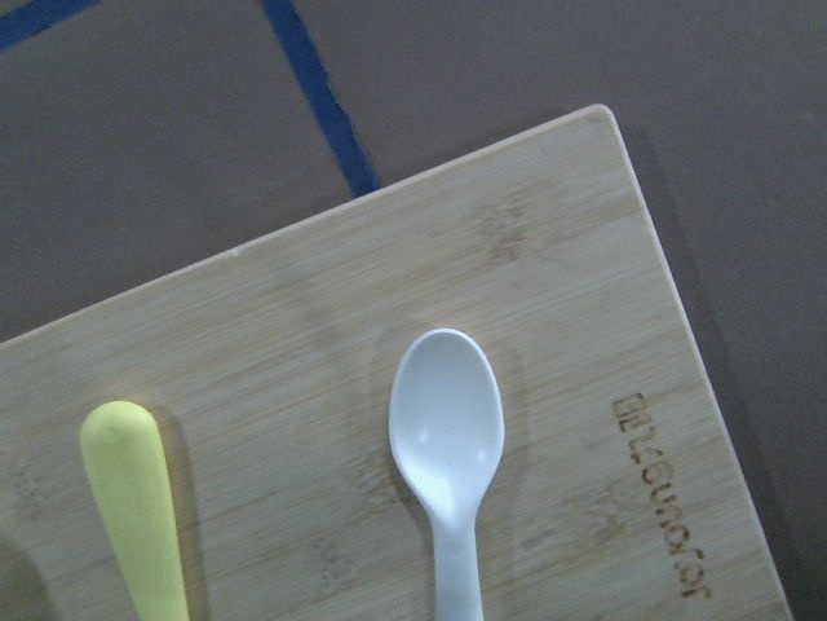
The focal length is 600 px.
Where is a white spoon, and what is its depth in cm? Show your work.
Pixel: (446, 408)
Edge pixels: (402, 474), (492, 474)
Size in the image = 492 - 402 = 90 px
Real size ~ 2.7 cm
Distance = focal length * real size / size in the image = 600 * 2.7 / 90 = 18.0 cm
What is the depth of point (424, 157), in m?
0.193
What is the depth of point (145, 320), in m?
0.183
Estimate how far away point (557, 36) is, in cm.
18.9
